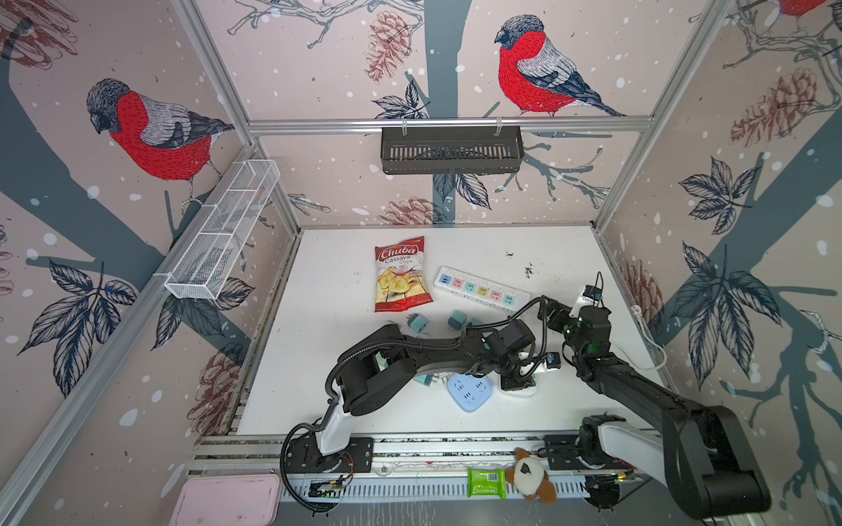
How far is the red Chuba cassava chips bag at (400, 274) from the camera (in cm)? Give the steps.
Actual span ≈ 16.6 cm
Endpoints: (374, 278), (425, 270)
Apparent span = sqrt((425 - 374)^2 + (278 - 270)^2) = 52 px
Focal length ≈ 320 px
Depth = focal length * actual span / apparent span = 320 * 16.6 / 52 = 102.2 cm
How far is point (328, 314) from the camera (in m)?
0.998
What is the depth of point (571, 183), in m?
1.139
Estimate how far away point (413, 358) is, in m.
0.501
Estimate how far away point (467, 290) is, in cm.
101.0
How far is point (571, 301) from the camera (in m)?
0.796
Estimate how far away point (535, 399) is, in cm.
83.0
